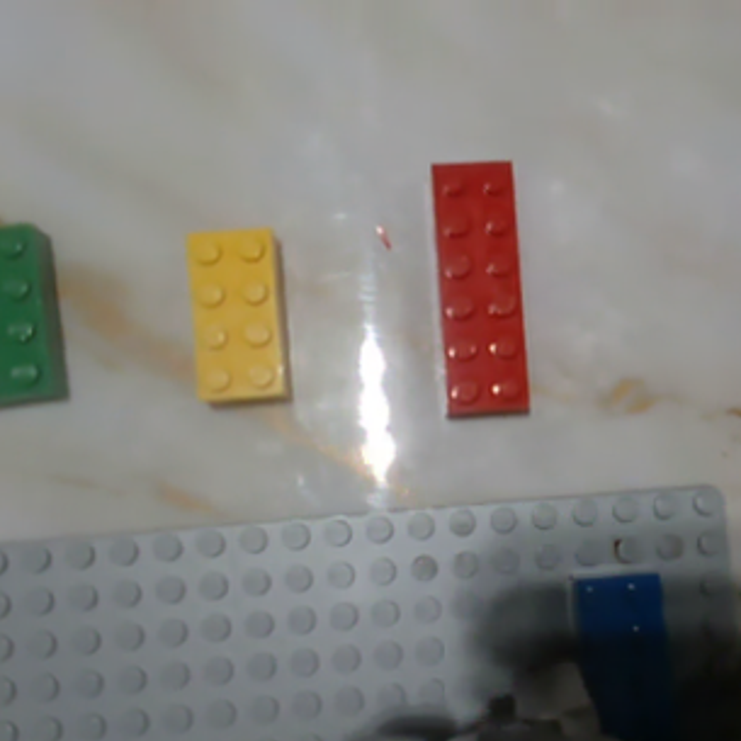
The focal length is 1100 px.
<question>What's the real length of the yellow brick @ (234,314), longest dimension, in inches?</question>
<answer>1.3 in</answer>
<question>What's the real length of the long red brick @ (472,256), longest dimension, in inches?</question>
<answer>1.9 in</answer>
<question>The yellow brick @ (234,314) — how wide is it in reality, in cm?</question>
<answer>1.7 cm</answer>
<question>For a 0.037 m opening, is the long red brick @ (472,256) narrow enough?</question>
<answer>Yes</answer>
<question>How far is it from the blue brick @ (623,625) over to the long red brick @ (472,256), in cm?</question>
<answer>7.7 cm</answer>
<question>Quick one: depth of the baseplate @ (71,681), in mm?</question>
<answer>208 mm</answer>
